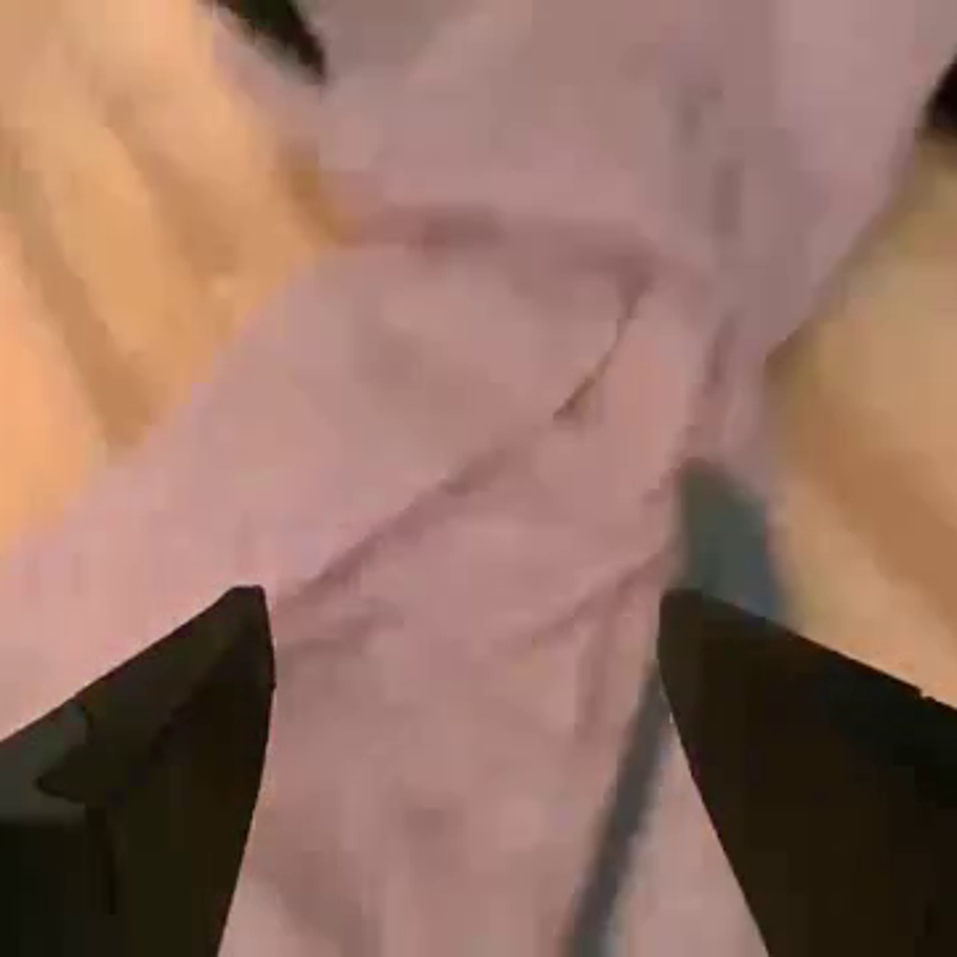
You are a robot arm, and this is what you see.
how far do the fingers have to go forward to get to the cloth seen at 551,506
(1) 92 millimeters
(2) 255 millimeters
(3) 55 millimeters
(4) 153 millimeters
(4)
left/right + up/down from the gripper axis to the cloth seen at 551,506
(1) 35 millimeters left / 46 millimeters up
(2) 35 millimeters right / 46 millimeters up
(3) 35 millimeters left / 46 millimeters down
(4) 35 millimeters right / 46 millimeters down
(4)
